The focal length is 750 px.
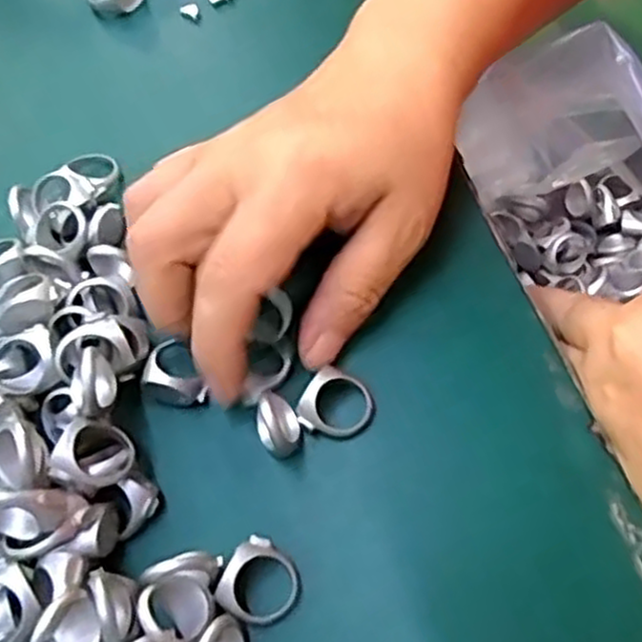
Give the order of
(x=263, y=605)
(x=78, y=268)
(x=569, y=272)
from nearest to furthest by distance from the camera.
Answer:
(x=263, y=605), (x=78, y=268), (x=569, y=272)

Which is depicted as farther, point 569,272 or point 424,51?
point 569,272

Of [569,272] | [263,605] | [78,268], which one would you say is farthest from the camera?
[569,272]

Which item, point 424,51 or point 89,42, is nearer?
point 424,51

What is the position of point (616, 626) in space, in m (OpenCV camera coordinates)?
(0.085, 0.087, 0.210)

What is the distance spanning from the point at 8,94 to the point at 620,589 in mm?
315

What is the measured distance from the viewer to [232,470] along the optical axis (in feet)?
0.83

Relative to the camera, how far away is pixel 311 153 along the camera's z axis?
231 millimetres

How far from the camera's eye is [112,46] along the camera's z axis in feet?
1.16

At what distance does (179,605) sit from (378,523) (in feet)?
0.20

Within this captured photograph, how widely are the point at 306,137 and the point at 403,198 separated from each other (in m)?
0.04

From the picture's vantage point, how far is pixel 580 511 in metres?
0.23

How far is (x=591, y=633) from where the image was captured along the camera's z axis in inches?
8.31

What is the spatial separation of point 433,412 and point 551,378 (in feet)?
0.14

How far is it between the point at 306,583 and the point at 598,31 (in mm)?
243

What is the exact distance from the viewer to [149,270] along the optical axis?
238mm

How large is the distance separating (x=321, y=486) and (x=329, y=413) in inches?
0.90

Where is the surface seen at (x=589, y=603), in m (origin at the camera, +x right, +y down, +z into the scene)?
(0.079, 0.083, 0.215)

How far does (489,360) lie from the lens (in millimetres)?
252

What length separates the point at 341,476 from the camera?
246mm

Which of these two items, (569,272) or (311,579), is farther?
(569,272)

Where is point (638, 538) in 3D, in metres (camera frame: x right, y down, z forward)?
(0.096, 0.066, 0.219)

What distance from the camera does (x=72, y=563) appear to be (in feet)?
0.72
